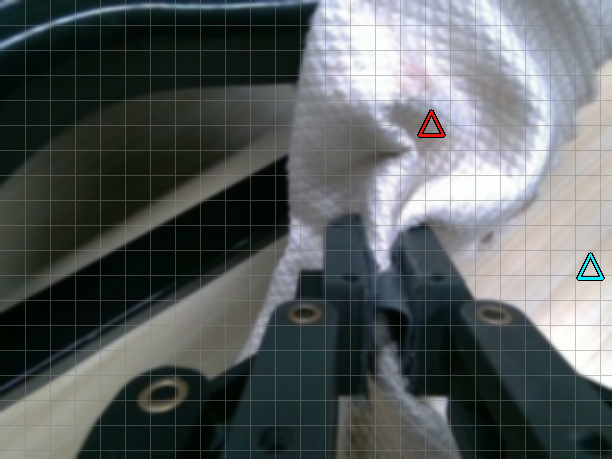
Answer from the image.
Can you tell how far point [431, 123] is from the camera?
0.090m
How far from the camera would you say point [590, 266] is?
0.181m
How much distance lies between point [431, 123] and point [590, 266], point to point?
0.144m
